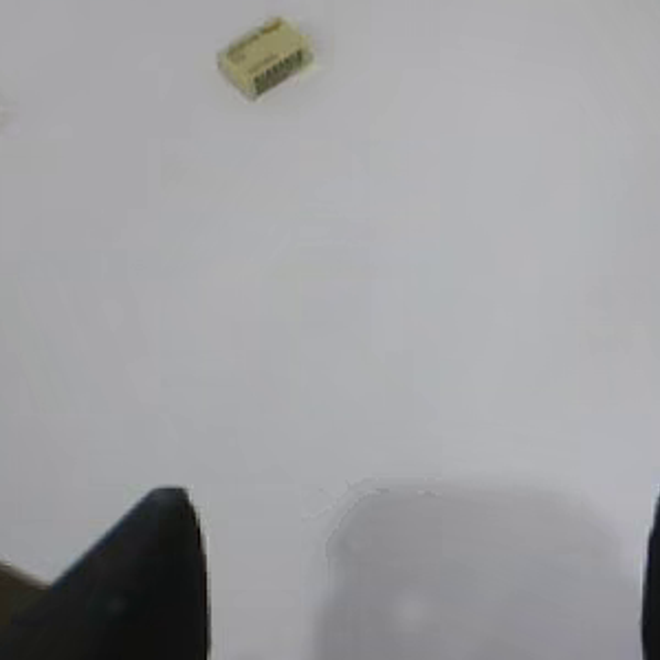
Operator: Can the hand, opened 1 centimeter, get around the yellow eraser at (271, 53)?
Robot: no
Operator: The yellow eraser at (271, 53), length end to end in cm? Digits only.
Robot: 3.5
